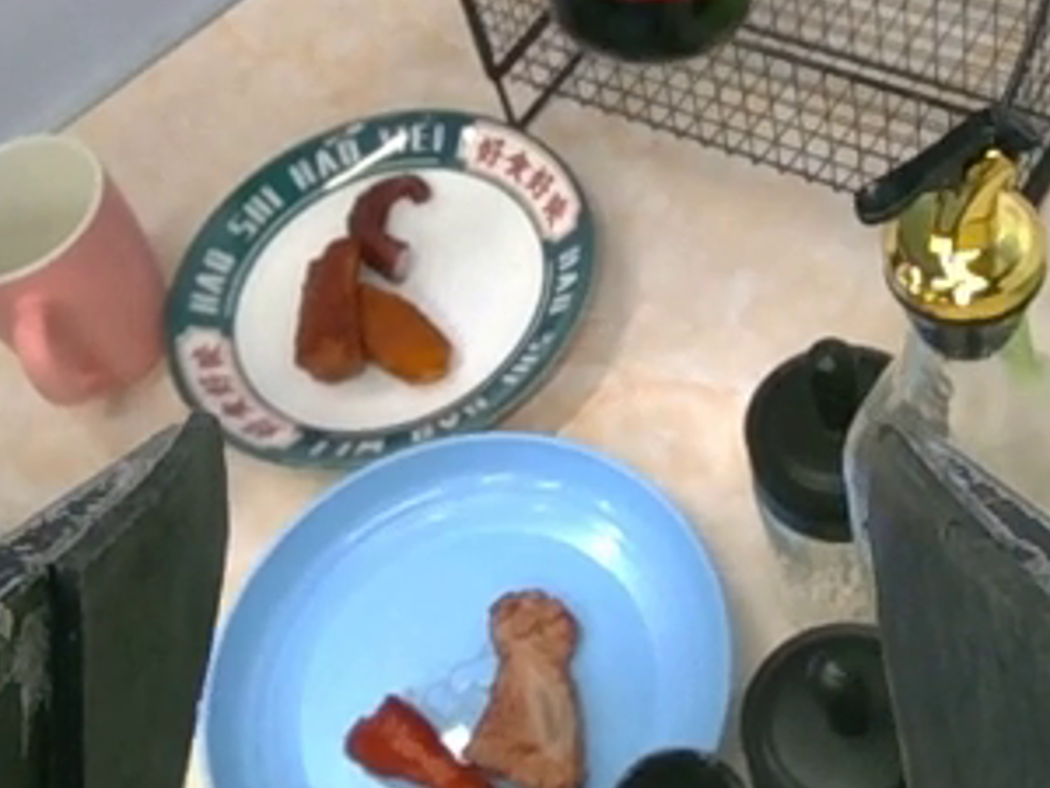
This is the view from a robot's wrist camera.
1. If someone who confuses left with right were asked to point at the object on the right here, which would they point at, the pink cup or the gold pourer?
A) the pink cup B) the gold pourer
A)
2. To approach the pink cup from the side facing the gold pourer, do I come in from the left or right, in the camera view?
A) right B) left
A)
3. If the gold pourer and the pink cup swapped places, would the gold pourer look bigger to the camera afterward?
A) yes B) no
B)
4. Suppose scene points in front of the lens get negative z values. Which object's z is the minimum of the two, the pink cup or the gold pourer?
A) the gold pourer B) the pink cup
B)
